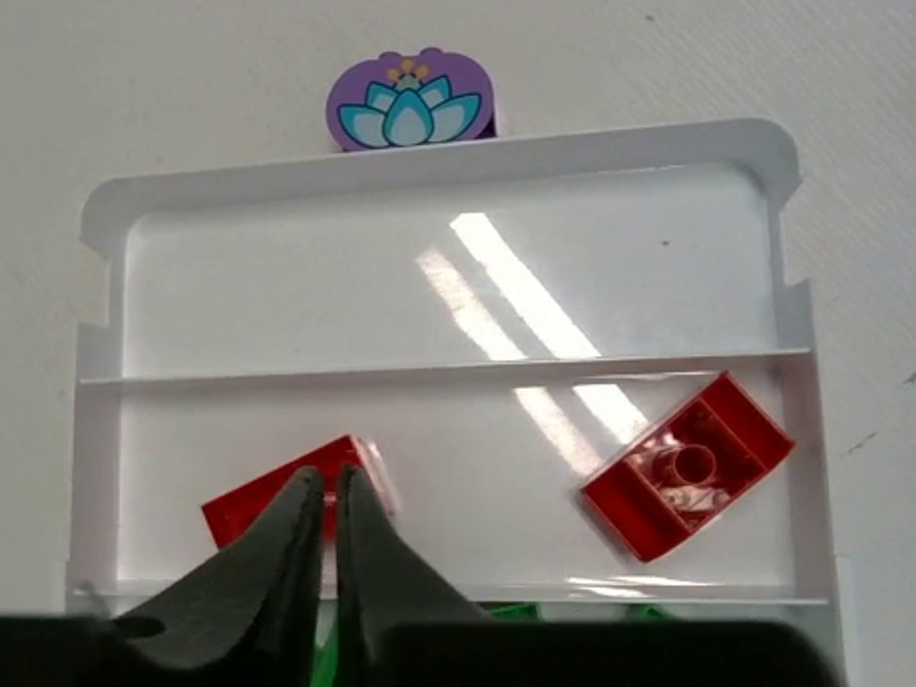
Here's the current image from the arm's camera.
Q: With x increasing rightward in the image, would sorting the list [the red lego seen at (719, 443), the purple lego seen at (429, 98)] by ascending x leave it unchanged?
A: no
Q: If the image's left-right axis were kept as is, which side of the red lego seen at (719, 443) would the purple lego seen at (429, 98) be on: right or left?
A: left
